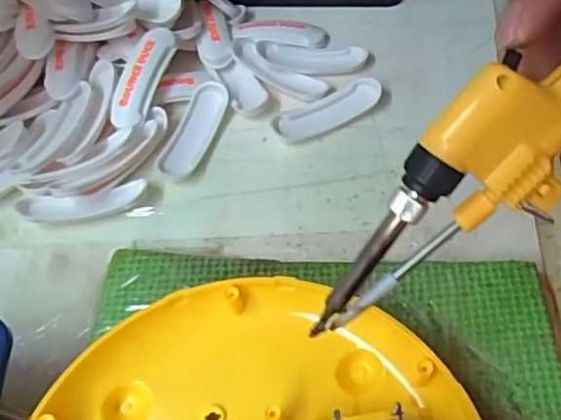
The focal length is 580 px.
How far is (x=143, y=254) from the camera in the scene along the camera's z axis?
1.006ft

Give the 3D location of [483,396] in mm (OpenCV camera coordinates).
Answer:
(89, 82, 252)

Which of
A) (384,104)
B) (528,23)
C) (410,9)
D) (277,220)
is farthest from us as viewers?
(410,9)

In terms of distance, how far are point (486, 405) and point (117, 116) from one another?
0.840 feet

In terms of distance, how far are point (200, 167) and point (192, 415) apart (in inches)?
5.90

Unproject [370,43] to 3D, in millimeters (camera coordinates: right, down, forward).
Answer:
(61, -112, 388)

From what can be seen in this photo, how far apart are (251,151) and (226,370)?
0.144m

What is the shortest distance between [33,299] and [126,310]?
0.061 meters

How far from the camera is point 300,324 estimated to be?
0.258 meters

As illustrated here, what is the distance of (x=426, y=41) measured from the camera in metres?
0.389

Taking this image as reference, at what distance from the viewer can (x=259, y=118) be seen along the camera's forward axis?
362 mm

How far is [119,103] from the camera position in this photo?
35.3cm

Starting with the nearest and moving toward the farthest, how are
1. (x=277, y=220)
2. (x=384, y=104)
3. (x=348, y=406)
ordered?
1. (x=348, y=406)
2. (x=277, y=220)
3. (x=384, y=104)

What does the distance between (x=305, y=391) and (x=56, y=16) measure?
26.5 cm

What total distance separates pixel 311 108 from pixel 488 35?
138 millimetres

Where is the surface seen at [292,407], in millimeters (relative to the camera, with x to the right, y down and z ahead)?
(5, 84, 249)

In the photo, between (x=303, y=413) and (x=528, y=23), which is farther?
(x=303, y=413)

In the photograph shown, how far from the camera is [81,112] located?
0.362 metres

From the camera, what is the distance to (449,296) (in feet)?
0.907

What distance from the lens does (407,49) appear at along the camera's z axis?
0.385 metres

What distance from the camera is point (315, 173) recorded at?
0.341m

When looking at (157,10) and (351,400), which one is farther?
(157,10)

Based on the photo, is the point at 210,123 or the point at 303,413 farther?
the point at 210,123
